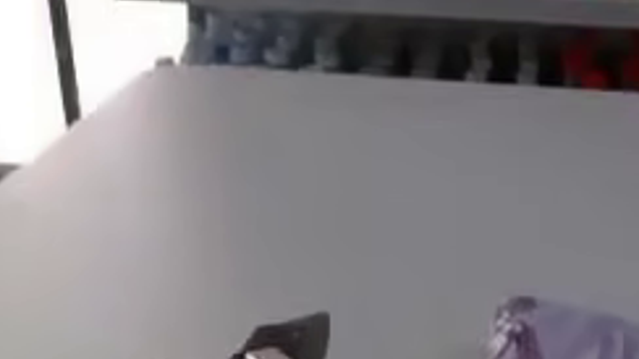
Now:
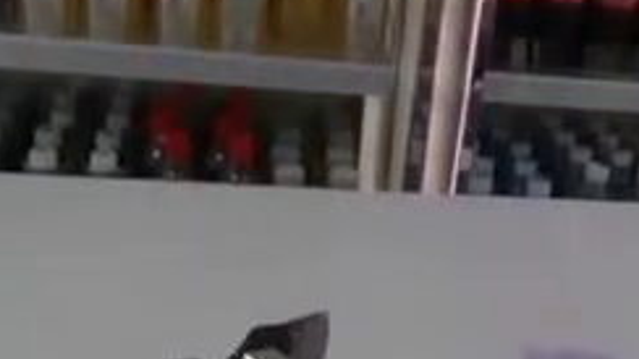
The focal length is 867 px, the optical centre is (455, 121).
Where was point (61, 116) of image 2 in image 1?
[481, 62]
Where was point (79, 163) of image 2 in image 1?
hidden
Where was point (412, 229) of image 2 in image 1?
out of view
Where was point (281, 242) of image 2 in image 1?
out of view
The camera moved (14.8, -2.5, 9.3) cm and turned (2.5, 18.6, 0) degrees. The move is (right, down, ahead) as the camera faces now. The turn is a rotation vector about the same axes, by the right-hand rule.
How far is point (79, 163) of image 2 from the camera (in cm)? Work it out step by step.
Match in image 1: hidden, so can't triangulate
Depth by eye ≈ 104.9 cm
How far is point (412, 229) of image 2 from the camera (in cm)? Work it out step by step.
Match in image 1: out of view, so can't triangulate
Depth by eye ≈ 50.6 cm
